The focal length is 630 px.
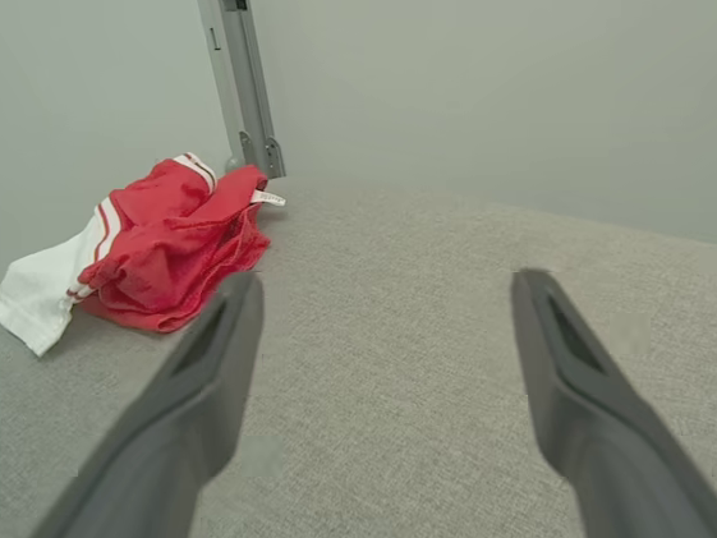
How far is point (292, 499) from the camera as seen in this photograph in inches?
11.66

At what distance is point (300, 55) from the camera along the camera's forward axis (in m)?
1.081

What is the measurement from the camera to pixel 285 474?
12.13 inches

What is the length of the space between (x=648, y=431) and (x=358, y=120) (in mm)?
1028

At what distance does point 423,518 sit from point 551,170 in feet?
2.287

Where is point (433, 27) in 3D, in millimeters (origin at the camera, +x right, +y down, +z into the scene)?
(109, -348, 894)

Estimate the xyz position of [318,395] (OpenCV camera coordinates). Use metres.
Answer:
(-0.022, 0.070, 0.350)

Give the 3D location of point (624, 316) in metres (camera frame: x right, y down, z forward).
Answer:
(0.158, 0.028, 0.375)

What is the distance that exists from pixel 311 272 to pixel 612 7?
0.531 m

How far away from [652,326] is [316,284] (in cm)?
21.9

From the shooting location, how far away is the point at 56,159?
0.857m

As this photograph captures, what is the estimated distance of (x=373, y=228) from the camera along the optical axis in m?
0.525

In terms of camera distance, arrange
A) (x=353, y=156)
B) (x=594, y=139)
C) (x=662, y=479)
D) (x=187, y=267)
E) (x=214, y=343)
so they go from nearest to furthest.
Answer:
(x=662, y=479)
(x=214, y=343)
(x=187, y=267)
(x=594, y=139)
(x=353, y=156)

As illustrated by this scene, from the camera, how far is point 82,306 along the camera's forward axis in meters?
0.463

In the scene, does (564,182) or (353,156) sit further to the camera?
(353,156)

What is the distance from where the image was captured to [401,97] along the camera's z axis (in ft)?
3.239

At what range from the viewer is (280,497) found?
29.9 cm

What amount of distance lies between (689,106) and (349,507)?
664mm

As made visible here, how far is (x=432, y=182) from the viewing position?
102.6 centimetres

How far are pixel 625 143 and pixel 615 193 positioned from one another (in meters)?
0.071

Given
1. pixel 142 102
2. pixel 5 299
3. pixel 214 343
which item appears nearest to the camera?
pixel 214 343

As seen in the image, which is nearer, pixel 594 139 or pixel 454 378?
pixel 454 378
